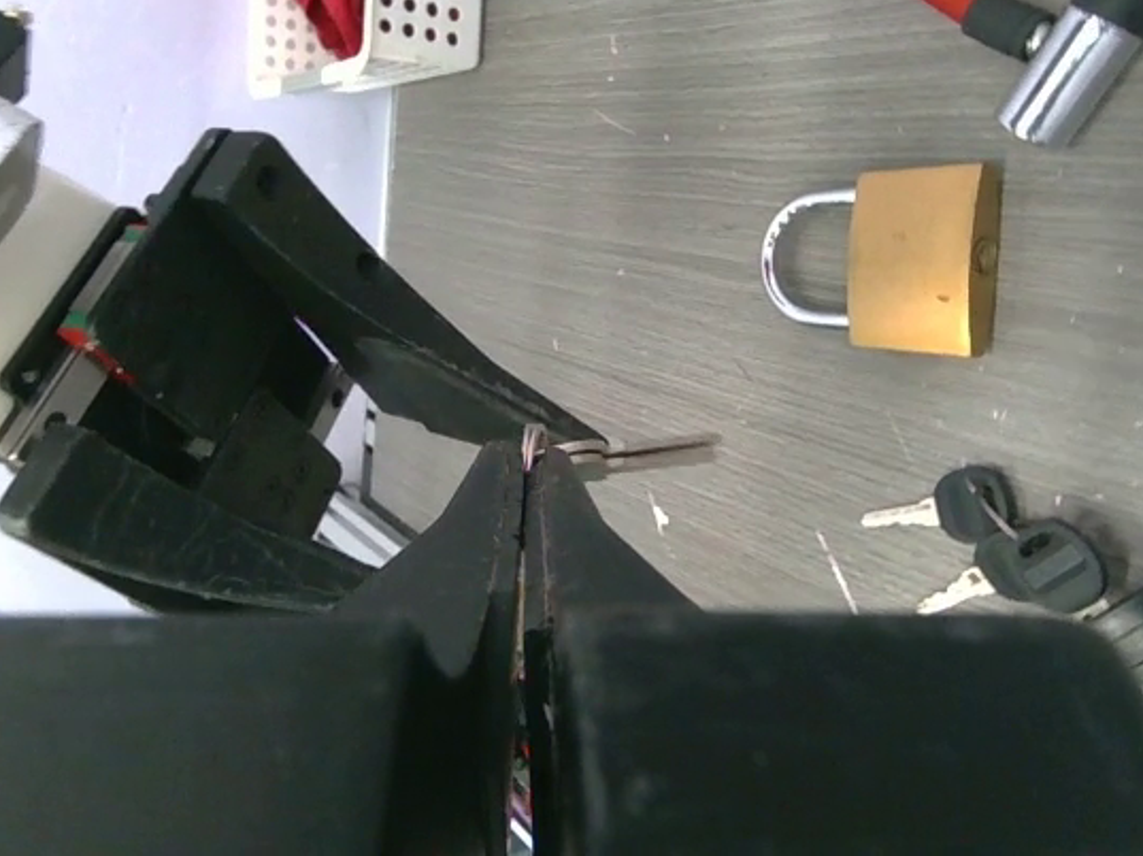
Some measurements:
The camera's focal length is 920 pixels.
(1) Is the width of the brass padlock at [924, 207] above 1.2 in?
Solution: yes
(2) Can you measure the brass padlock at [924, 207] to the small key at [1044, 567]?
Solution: about 5.0 in
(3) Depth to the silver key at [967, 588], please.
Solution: about 13.1 in
